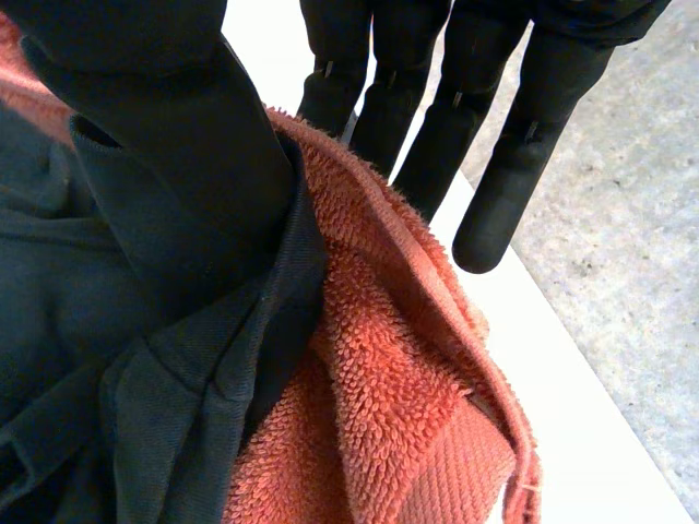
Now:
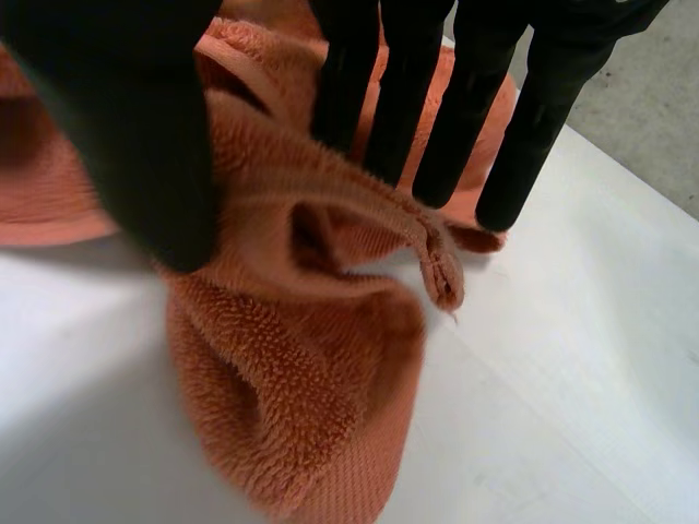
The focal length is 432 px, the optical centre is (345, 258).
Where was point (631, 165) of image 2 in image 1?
[587, 353]
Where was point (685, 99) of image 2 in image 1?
[647, 316]
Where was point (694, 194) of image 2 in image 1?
[633, 403]
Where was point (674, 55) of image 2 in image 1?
[648, 274]
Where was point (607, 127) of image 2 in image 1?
[576, 311]
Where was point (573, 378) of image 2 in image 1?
out of view
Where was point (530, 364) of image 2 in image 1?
out of view
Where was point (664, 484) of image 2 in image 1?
out of view
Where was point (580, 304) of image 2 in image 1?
out of view
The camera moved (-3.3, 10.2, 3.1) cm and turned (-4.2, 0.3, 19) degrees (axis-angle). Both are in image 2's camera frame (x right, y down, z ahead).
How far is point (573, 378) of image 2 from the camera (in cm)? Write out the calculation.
In image 1: out of view, so can't triangulate
Estimated depth ≈ 21.4 cm
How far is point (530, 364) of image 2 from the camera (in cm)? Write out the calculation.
In image 1: out of view, so can't triangulate
Estimated depth ≈ 20.8 cm
